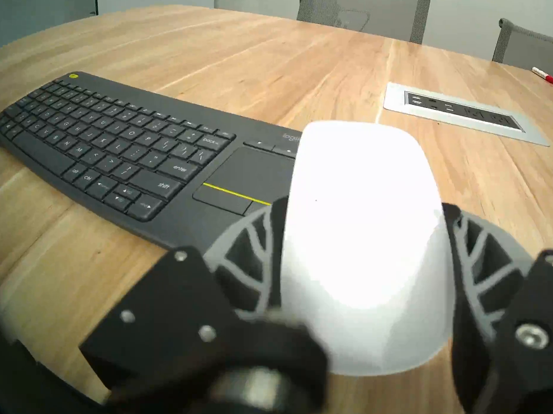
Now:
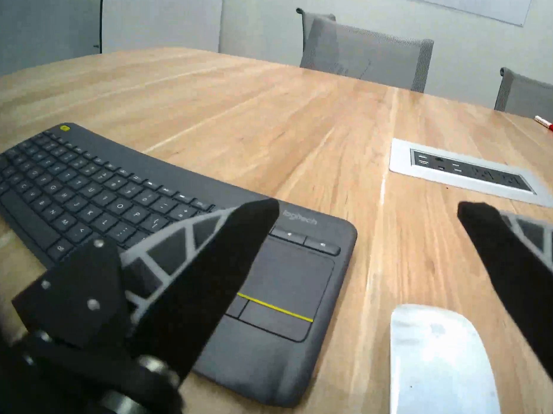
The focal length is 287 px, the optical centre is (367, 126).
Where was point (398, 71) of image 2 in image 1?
[396, 22]
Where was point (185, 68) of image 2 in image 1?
[184, 22]
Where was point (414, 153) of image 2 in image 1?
[408, 95]
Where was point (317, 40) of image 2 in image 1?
out of view
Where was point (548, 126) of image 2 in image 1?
[544, 77]
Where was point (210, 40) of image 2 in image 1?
[205, 0]
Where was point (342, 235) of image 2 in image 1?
hidden
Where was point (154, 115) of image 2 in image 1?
[157, 63]
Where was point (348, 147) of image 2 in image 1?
[345, 89]
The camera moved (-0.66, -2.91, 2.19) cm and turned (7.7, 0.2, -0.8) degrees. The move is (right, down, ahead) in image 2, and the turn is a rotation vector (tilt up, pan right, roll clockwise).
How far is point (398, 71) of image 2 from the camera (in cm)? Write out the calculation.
Match in image 1: (396, 22)
Lens distortion: small
Corrected for the turn = (396, 22) rotated by (-7.7, -0.2, 0.8) degrees = (395, 64)
Disparity in y = 64 - 71 = -7 px, too small to triangulate
Depth ≈ 102.0 cm
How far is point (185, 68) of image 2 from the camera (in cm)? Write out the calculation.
Match in image 1: (184, 22)
Lens distortion: too large to triangulate
Depth ≈ 65.0 cm
